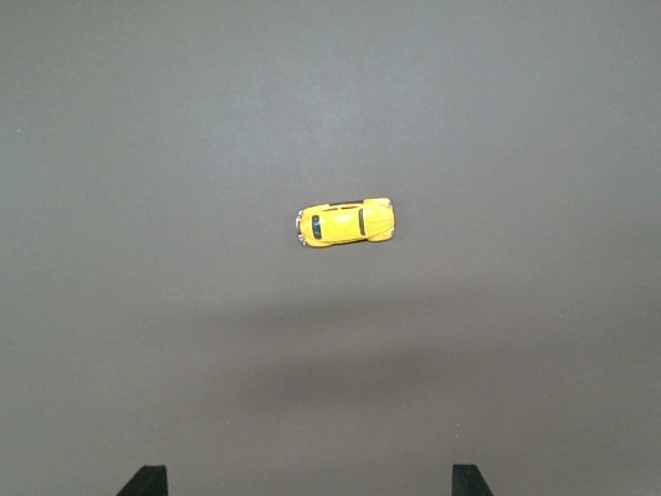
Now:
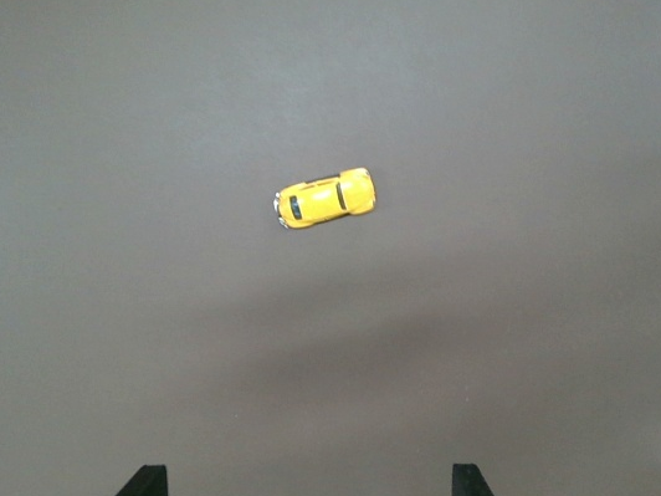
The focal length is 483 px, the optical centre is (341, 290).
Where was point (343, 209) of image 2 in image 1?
[362, 234]
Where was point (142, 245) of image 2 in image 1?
[161, 244]
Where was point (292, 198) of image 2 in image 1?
[314, 217]
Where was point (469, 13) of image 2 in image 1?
[505, 65]
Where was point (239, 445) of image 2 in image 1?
[227, 453]
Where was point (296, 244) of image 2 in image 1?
[312, 262]
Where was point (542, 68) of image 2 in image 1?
[568, 126]
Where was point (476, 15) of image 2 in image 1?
[512, 68]
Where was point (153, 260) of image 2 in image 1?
[170, 260]
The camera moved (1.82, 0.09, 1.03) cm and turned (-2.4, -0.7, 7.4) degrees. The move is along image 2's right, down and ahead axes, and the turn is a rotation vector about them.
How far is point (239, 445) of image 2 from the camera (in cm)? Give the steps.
Same point in image 1: (227, 453)
Lens distortion: small
Corrected for the turn = (227, 453) rotated by (2.4, 0.7, -7.4) degrees = (255, 443)
Parallax in x = 255 − 239 = 16 px
Pixels from centre = 255 − 341 = -86 px
Depth = (focal length × move right − pixels from centre × move ahead) / parallax = (483 × 1.82 − (-86) × 1.03) / 16 = (879.06 − (-88.58)) / 16 = 967.64 / 16 = 60.5 cm
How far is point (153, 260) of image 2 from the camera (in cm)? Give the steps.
Same point in image 1: (170, 260)
Lens distortion: small
Corrected for the turn = (170, 260) rotated by (2.4, 0.7, -7.4) degrees = (172, 262)
Parallax in x = 172 − 153 = 19 px
Pixels from centre = 172 − 341 = -169 px
Depth = (focal length × move right − pixels from centre × move ahead) / parallax = (483 × 1.82 − (-169) × 1.03) / 19 = (879.06 − (-174.07)) / 19 = 1053.13 / 19 = 55.4 cm
